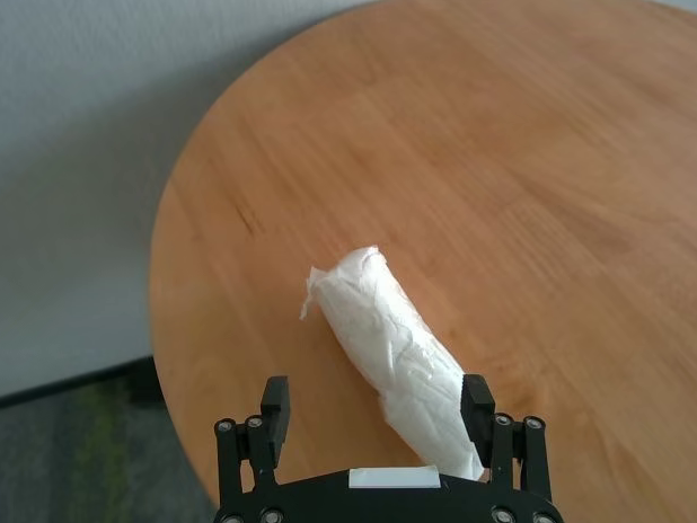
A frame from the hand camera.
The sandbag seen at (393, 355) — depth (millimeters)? The sandbag seen at (393, 355) sits about 225 millimeters away.
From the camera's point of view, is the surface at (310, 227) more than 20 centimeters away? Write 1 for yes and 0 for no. 1
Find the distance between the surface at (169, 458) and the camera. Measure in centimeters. The surface at (169, 458) sits about 93.2 centimeters away.
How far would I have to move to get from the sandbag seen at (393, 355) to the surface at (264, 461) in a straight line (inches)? Somewhere around 4.3 inches.
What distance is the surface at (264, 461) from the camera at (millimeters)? That's 125 millimeters.
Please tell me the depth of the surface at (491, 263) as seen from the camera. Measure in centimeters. Estimated at 30.0 centimeters.
